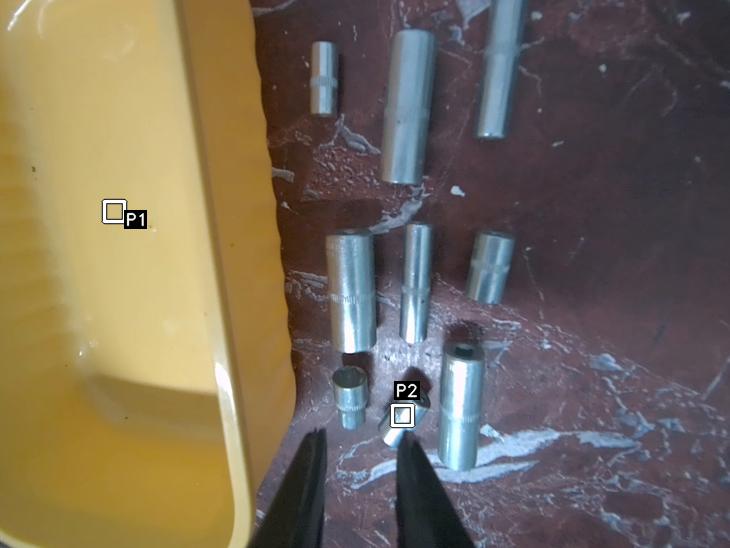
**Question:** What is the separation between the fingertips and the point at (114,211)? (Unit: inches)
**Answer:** Approx. 7 in

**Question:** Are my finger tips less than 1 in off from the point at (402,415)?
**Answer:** No

